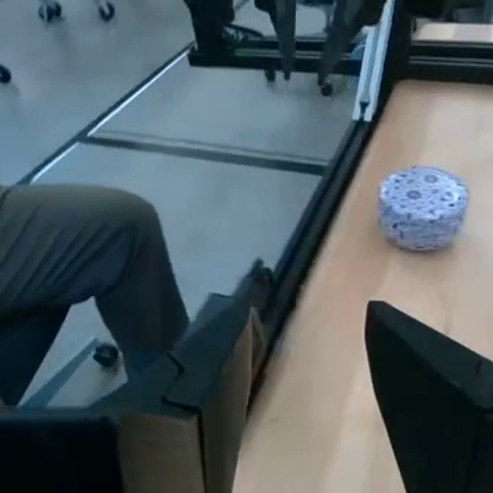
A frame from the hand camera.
Can I get the width of the patterned grey disc (millimetres)? Just the number.
57

Find the depth of the patterned grey disc. Answer in millimetres. Just the number.
307

